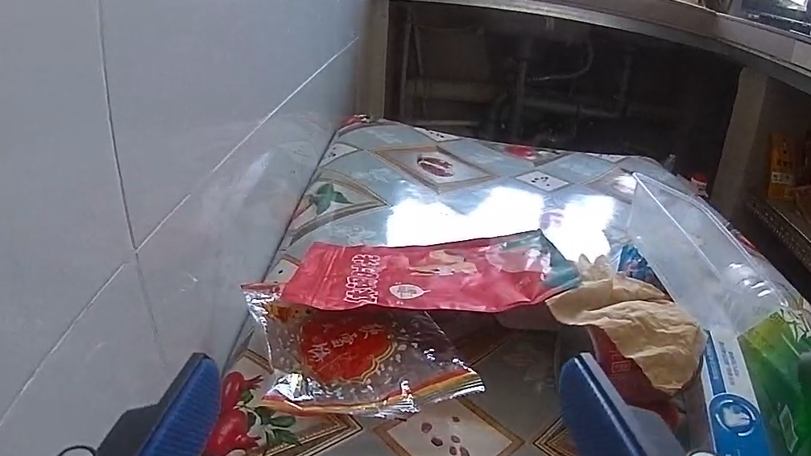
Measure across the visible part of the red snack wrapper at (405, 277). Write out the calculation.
Real span ~ 21.1 cm
Opposite edges: (284, 284), (576, 268)
Span in pixels = sqrt((576 - 284)**2 + (284 - 268)**2) = 292 px
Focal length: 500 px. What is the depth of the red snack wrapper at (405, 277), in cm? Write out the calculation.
Depth = focal length * real span / span in pixels = 500 * 21.1 / 292 = 36.1 cm
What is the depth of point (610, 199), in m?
0.623
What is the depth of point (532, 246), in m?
0.394
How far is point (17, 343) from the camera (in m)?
0.136
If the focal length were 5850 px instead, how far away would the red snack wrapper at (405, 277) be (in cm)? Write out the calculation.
Depth = focal length * real span / span in pixels = 5850 * 21.1 / 292 = 422.7 cm
